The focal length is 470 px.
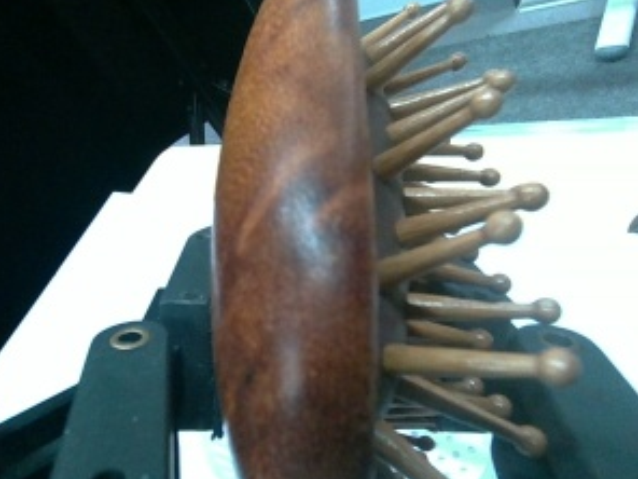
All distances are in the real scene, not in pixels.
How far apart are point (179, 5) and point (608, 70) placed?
1088 millimetres

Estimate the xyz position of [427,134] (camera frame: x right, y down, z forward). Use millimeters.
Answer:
(17, -16, 75)

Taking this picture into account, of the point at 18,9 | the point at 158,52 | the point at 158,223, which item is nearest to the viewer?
the point at 158,223

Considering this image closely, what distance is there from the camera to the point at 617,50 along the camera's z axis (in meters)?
1.110

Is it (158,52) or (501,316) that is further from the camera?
(158,52)

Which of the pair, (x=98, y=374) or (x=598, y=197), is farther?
(x=598, y=197)

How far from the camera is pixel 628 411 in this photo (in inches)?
2.55

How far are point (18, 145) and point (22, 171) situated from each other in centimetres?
6.3

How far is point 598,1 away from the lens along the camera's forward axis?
1250 mm

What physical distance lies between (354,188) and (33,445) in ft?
0.188

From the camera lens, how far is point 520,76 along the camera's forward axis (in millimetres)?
1217

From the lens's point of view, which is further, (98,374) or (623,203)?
(623,203)

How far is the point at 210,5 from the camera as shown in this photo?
50.89 inches

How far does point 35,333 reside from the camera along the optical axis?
0.465 m

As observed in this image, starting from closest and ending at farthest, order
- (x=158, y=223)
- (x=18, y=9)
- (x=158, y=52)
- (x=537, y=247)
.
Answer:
(x=537, y=247)
(x=158, y=223)
(x=18, y=9)
(x=158, y=52)

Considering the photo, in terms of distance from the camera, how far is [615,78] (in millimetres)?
1094

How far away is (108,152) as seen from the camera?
1265 millimetres

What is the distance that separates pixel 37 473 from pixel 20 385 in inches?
18.14

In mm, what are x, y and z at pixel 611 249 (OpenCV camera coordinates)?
(166, 6, 285)

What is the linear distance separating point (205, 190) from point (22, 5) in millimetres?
880

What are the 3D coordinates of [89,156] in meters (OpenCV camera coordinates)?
(-0.627, -0.227, 1.217)

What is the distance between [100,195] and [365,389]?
4.491 feet

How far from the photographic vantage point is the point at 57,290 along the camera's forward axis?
1.623 feet
